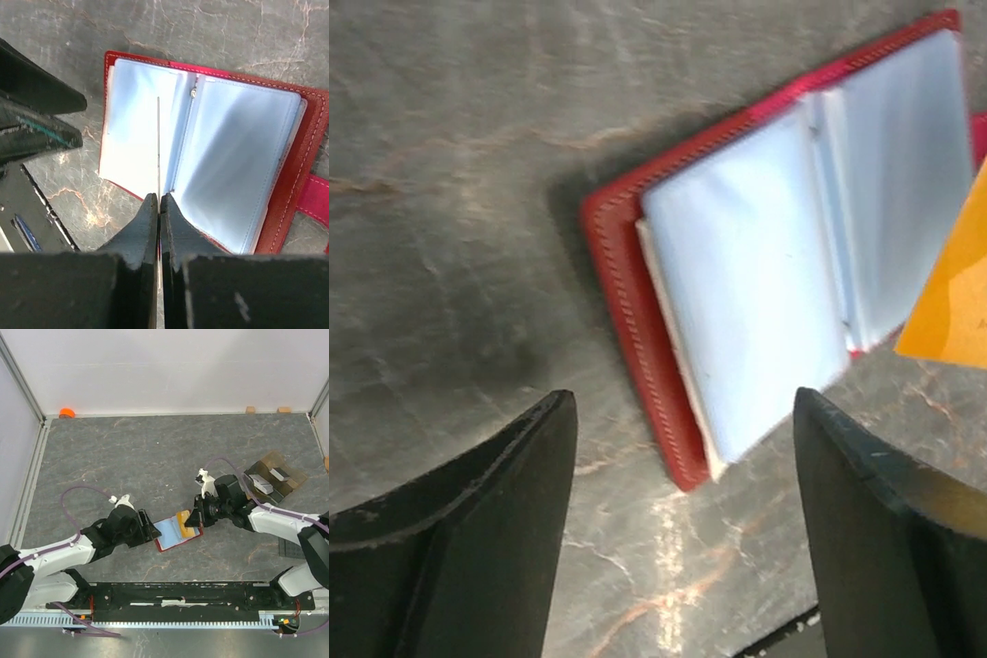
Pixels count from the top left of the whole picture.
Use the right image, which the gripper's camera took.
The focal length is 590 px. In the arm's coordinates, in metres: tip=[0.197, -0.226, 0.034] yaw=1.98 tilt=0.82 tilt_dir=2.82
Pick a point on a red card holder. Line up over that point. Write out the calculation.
Red card holder: pixel (622, 260)
Spot straight below the gripper: (638, 379)
Offset right in the picture ≈ -0.007 m
Offset up in the picture ≈ 0.036 m
Picture right, in the arm's axes = (cos(yaw), sin(yaw)) = (cos(1.98), sin(1.98)) = (-0.398, 0.917)
Picture up, in the arm's axes = (-sin(yaw), cos(yaw)) = (-0.917, -0.398)
Move = offset right · picture right + offset up · picture up = -0.007 · (-0.398, 0.917) + 0.036 · (-0.917, -0.398) = (-0.030, -0.021) m
Goal = tip + move = (0.197, -0.226) + (-0.030, -0.021) = (0.167, -0.247) m
Length of the move = √((-0.030)² + (-0.021)²) = 0.037 m
Lined up before the move (within 0.02 m)? 0.037 ≥ 0.02, so no
